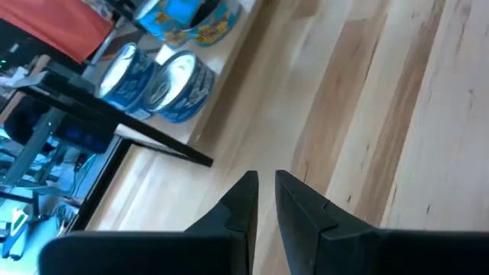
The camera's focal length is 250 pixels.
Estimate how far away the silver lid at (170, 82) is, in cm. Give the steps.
Actual size ≈ 7.6 cm
Edge pixels: (156, 109), (186, 53)
Size in the image = √((186 - 156)² + (109 - 53)²) = 64 px
Distance = focal length · actual size / size in the image = 250 · 7.6 / 64 = 29.7 cm
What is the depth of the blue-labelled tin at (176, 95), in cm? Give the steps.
Actual size ≈ 7.6 cm
Edge pixels: (163, 117), (198, 58)
Size in the image = √((198 - 163)² + (117 - 58)²) = 69 px
Distance = focal length · actual size / size in the image = 250 · 7.6 / 69 = 27.5 cm
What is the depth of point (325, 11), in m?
0.300
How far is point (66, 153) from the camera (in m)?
2.759
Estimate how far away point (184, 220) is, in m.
0.284
